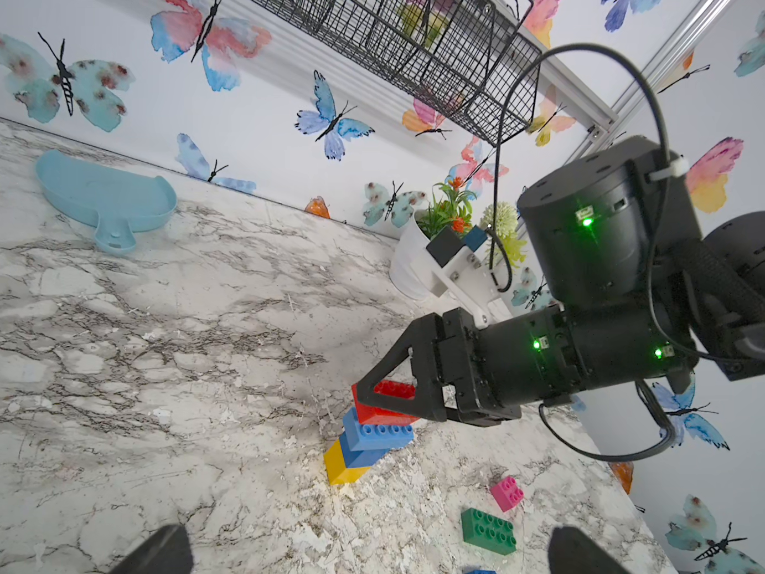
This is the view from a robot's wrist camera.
(1) From the camera's point of view, which way should the gripper move to get away from the green brick at column 488, row 532, left or right?
A. right B. left
Solution: B
(2) If a box is put right beside the yellow brick at column 340, row 473 on its right-hand side in the picture, is it horizontally closer to the green brick at column 488, row 532 than the yellow brick at column 340, row 473 is?
A. no B. yes
Solution: B
